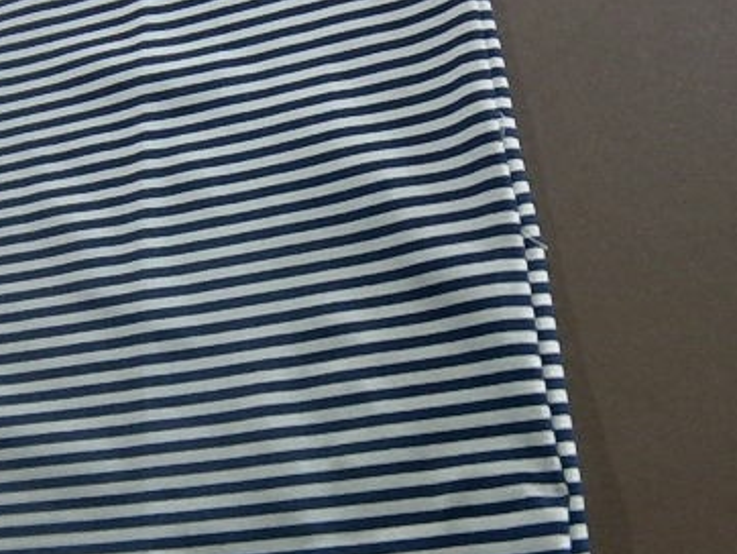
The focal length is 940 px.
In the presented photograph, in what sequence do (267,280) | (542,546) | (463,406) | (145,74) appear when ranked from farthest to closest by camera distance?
(145,74) → (267,280) → (463,406) → (542,546)

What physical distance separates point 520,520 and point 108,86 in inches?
7.32

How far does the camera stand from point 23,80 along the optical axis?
32.2cm

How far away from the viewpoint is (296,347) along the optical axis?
0.26 m

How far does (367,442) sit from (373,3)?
129 millimetres

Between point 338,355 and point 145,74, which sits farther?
point 145,74

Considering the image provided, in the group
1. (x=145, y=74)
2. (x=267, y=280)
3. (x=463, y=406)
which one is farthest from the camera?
(x=145, y=74)

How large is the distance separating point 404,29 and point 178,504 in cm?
14.8

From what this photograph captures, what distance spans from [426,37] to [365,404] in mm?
106

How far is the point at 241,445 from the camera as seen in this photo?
261mm

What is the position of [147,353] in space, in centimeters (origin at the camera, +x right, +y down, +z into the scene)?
(-6.3, 2.2, 27.8)

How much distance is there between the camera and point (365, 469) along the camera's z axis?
0.25 meters

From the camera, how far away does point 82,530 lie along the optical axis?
273mm

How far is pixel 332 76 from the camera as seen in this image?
0.913 feet

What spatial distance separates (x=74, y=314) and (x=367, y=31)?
0.12 m

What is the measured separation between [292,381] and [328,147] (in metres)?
0.07

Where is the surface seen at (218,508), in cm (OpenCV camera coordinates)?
(-3.9, 6.1, 26.0)

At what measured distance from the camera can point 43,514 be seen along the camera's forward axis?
0.28 metres

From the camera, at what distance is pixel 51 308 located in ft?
0.97

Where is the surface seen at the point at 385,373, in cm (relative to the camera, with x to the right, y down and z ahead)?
(0.5, 2.5, 25.1)

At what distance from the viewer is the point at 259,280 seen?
27.1cm

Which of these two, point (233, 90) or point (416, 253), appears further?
point (233, 90)
